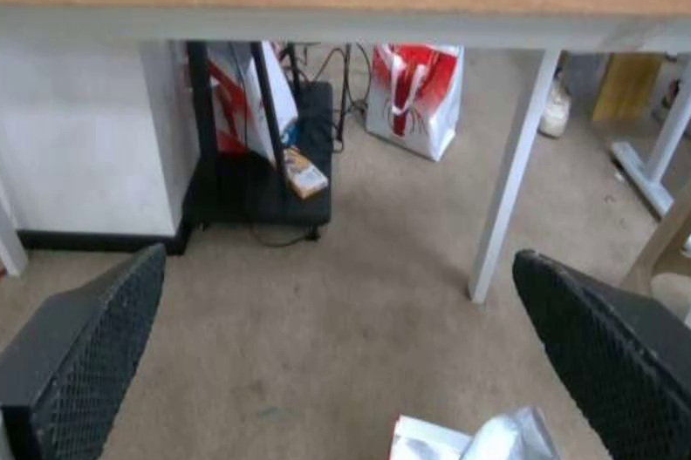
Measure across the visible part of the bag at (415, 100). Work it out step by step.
Real size ≈ 32.6 cm
Opposite edges: (368, 95), (459, 105)
Size in the image = sqrt((459 - 368)^2 + (105 - 95)^2) = 92 px
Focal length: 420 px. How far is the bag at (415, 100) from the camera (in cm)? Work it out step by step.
Distance from the camera = focal length * real size / size in the image = 420 * 32.6 / 92 = 148.8 cm
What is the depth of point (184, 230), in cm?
119.0
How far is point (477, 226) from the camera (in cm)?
127.4
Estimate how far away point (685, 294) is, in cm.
98.5
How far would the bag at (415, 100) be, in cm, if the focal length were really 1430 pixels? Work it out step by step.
Distance from the camera = focal length * real size / size in the image = 1430 * 32.6 / 92 = 506.7 cm
